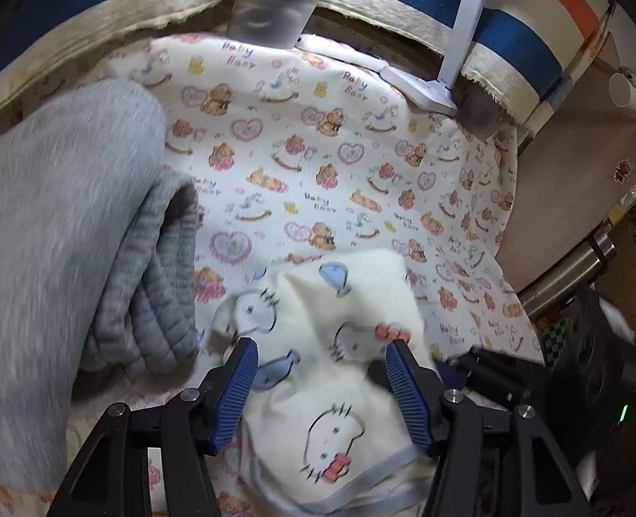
**Out of the point at <299, 234> and the point at <525, 163>, which is closer in?**
The point at <299, 234>.

**Please verify whether the lens is less than 50 centimetres from the point at <314, 202>. Yes or no?**
Yes.

**What distance separates the point at <222, 236> from the camera?**
21.9 centimetres.

**What's the distance to the point at <440, 450> from the camera position?**
5.7 centimetres.

**I'd like the distance from the camera to the point at <303, 324>.**
13.9 centimetres.

